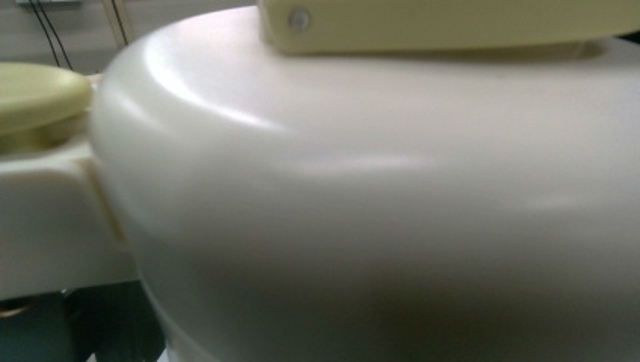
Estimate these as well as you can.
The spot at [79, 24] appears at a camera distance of one hundred eleven centimetres.
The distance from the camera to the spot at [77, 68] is one hundred fifteen centimetres.
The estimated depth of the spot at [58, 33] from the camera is one hundred eight centimetres.
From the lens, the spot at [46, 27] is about one hundred six centimetres away.
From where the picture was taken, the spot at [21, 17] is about one hundred one centimetres away.
